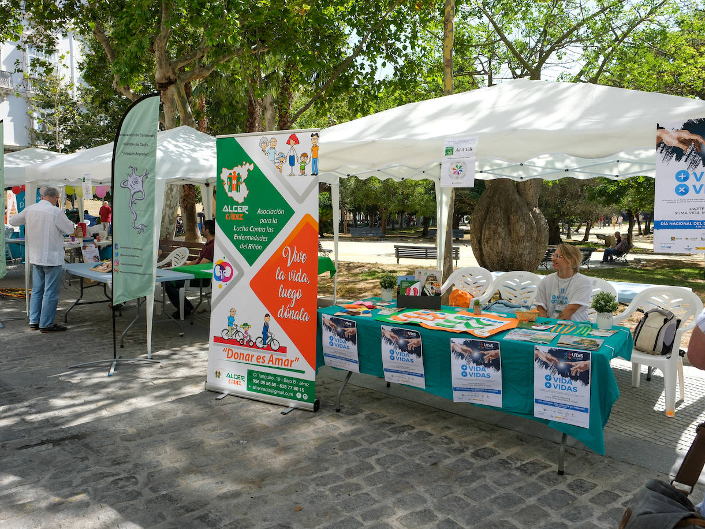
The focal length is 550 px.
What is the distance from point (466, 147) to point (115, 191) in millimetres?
3610

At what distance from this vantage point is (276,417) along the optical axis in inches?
186

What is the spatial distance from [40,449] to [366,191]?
33.7 meters

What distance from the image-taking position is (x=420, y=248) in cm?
1919

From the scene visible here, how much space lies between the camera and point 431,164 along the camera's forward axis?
6.99 meters

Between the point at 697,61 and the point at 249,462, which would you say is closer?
the point at 249,462

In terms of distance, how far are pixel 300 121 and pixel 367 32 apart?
17056 mm

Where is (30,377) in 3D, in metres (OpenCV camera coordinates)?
(-3.40, 1.19, 5.76)

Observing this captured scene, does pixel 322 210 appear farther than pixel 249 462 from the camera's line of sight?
Yes

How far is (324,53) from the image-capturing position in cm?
1370

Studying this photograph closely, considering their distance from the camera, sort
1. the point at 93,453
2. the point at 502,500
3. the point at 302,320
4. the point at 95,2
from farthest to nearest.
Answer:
1. the point at 95,2
2. the point at 302,320
3. the point at 93,453
4. the point at 502,500

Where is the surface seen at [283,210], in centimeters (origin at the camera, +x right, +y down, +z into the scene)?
(-61, -47, 478)

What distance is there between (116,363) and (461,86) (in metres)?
15.1

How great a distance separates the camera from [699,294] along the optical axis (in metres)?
12.2

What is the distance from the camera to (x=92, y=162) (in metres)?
8.76

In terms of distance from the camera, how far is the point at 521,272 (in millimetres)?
6946

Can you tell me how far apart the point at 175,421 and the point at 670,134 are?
4.17 meters

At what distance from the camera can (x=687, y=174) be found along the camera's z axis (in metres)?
3.04

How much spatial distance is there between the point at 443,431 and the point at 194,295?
24.2ft

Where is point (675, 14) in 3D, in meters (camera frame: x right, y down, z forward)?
(9.41, -7.27, 15.89)

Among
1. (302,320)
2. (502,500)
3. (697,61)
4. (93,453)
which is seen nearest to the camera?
(502,500)

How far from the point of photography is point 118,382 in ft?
18.6

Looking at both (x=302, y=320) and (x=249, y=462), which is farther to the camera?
(x=302, y=320)
